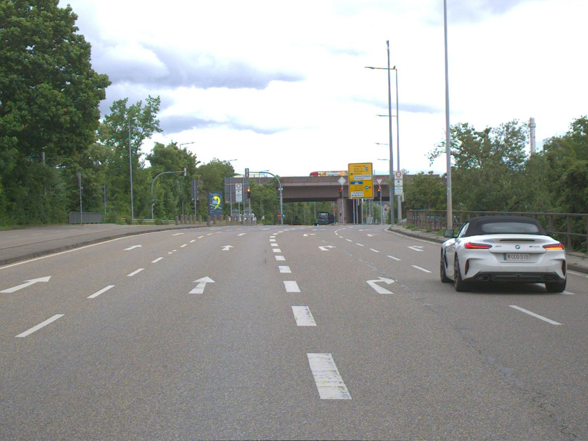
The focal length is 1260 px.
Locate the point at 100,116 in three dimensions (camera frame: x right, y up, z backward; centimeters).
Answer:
(-1226, 657, -7992)

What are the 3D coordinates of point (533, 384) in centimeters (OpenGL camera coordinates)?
(206, -141, -1084)

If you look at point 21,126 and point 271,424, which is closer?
point 271,424

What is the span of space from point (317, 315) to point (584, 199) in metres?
19.6

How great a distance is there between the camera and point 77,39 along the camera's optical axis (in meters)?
78.9

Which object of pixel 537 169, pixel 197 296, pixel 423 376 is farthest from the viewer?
pixel 537 169

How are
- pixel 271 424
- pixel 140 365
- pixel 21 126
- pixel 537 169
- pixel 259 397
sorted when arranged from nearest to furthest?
pixel 271 424 < pixel 259 397 < pixel 140 365 < pixel 537 169 < pixel 21 126

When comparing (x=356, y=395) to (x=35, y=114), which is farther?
(x=35, y=114)

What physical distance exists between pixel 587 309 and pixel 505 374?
24.5 ft

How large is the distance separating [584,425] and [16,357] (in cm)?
622

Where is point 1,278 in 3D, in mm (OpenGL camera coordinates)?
(-5952, -1178, -25604)

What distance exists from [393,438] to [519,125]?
5021 centimetres

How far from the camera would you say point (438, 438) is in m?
8.40

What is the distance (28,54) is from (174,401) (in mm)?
69114

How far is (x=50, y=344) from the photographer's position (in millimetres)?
13802

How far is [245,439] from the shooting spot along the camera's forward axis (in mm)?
8261

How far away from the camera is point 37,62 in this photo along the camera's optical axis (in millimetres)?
75803

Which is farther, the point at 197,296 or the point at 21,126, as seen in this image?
the point at 21,126

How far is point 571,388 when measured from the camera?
34.9ft

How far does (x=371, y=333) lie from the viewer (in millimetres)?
15203

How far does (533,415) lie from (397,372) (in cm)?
247

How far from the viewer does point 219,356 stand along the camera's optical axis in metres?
12.8

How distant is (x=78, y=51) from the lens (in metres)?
78.5
